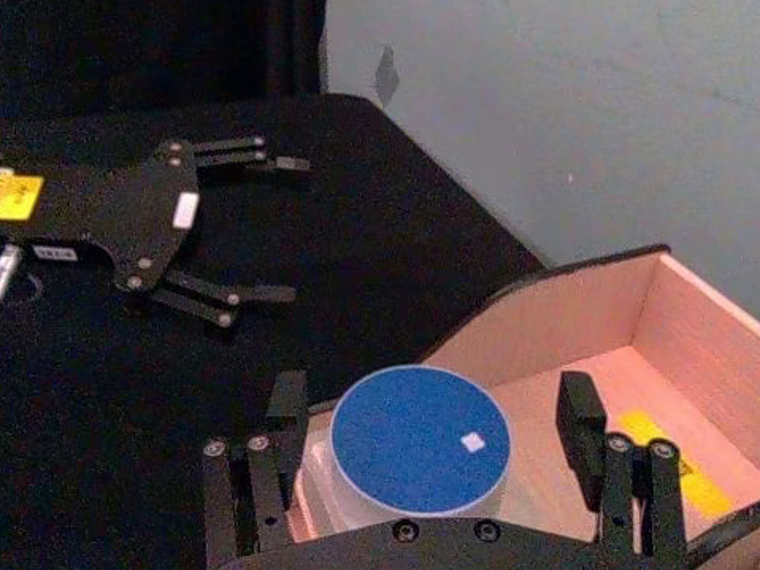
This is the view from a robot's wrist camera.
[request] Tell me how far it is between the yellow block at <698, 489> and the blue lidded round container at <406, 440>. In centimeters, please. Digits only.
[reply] 13.2
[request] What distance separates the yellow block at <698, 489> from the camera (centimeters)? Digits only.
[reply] 23.5
